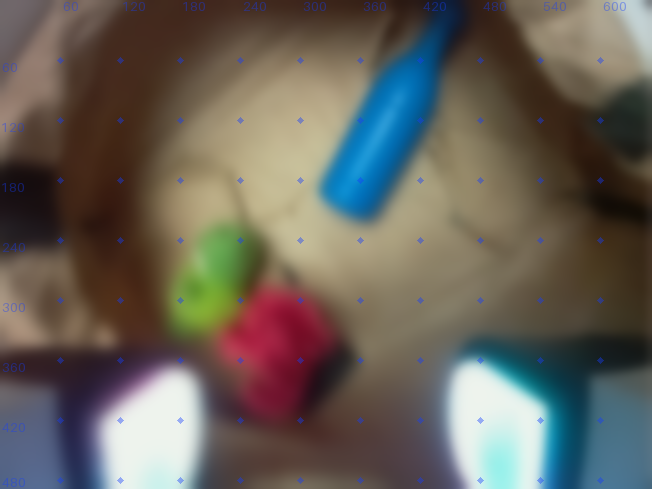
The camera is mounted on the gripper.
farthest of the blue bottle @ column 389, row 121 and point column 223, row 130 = point column 223, row 130
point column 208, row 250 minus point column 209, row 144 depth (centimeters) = -3
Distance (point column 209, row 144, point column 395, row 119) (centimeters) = 11
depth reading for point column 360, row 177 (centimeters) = 16
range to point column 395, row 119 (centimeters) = 16
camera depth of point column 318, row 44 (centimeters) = 18
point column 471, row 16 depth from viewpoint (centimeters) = 16
